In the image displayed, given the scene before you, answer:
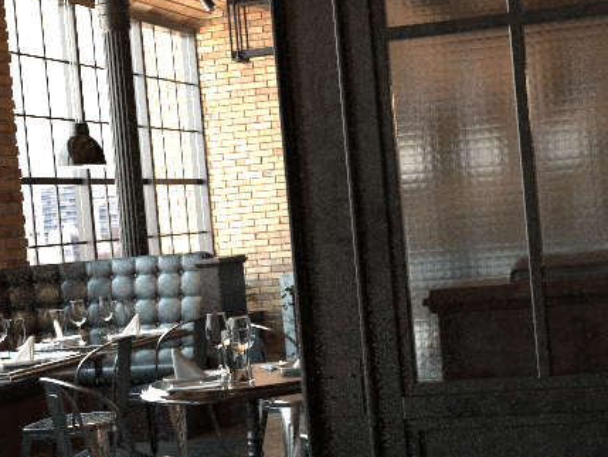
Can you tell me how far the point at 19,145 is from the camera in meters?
10.6

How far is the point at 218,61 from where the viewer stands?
13599 mm

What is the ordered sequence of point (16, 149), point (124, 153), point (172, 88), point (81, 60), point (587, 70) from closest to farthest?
1. point (587, 70)
2. point (124, 153)
3. point (16, 149)
4. point (81, 60)
5. point (172, 88)

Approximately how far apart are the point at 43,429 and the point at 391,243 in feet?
12.5

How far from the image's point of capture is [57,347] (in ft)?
24.3

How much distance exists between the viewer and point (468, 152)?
9.51 ft

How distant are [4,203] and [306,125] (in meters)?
7.27

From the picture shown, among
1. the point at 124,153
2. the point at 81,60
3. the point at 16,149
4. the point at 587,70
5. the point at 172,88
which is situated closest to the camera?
the point at 587,70

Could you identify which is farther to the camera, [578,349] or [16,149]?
[16,149]

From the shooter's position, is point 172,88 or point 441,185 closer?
point 441,185

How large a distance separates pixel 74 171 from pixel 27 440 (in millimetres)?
5242

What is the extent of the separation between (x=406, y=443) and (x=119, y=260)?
633cm

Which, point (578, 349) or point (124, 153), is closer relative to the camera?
point (578, 349)

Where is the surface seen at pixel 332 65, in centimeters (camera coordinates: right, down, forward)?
(7, -39, 300)

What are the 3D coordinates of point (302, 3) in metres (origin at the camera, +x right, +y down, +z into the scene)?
(0.00, -0.54, 3.02)

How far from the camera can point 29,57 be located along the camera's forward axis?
1080 centimetres

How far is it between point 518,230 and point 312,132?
1.80ft

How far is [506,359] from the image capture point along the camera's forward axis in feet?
9.46

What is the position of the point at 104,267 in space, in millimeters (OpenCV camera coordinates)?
(-1387, 274, 9102)

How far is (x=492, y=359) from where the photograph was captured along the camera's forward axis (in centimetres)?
289

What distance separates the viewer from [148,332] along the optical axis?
7.59m

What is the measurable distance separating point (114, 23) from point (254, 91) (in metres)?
4.07

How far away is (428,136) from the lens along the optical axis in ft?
9.61
